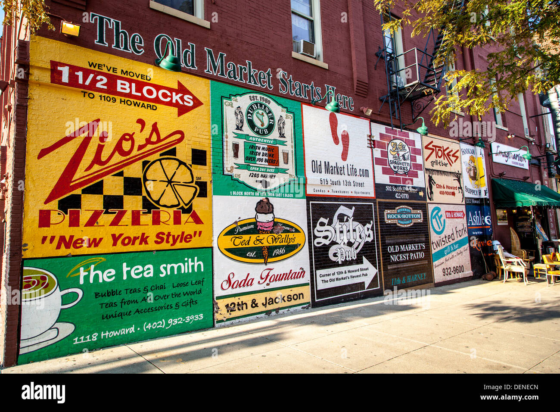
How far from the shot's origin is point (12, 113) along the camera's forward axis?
5.64 m

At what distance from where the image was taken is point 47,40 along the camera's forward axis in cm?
538

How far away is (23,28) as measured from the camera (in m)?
5.68

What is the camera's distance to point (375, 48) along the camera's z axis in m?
10.8

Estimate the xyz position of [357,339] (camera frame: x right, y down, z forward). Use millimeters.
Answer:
(1282, 2210, 5660)

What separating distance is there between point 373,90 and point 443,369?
27.6 ft

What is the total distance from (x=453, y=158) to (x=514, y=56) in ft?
20.3

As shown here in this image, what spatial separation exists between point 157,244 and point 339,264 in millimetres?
4630

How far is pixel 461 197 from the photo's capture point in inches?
509

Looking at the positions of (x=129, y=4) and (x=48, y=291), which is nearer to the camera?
(x=48, y=291)

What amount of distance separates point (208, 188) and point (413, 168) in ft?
24.2

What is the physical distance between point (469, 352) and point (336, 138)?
19.4ft

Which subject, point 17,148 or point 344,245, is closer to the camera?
point 17,148

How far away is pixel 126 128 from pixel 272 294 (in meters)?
4.36

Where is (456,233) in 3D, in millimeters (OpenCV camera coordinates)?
(6413, 992, 12383)

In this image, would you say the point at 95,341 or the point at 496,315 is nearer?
the point at 95,341

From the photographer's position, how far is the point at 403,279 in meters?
10.3

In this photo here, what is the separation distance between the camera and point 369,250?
9453 mm

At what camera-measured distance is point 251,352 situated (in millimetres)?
5078

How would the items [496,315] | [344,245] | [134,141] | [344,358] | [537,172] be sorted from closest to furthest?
1. [344,358]
2. [134,141]
3. [496,315]
4. [344,245]
5. [537,172]

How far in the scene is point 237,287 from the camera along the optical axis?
22.6ft

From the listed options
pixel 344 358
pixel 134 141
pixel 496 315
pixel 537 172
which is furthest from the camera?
pixel 537 172

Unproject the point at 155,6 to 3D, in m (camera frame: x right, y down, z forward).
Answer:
(-2.38, -3.82, 6.54)
